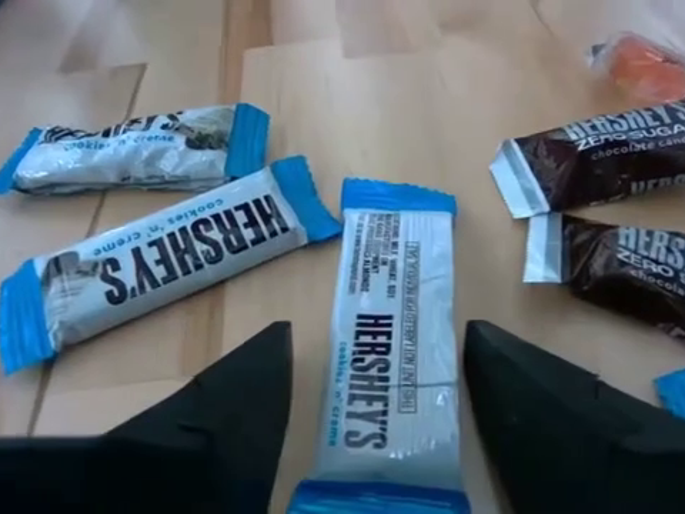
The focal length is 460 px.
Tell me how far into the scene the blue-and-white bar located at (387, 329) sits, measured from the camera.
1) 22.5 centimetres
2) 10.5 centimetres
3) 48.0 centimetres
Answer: 2
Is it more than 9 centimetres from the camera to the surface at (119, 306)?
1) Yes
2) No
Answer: 1
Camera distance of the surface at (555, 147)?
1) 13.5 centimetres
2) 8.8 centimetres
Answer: 1
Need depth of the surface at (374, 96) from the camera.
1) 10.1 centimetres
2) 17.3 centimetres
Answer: 2
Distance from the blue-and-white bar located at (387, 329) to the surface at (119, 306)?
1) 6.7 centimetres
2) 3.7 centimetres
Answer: 1
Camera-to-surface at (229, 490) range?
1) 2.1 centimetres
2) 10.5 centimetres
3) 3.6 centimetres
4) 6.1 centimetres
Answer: 4
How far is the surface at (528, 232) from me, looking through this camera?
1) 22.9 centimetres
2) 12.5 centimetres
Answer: 2
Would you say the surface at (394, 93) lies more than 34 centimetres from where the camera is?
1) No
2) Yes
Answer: 1
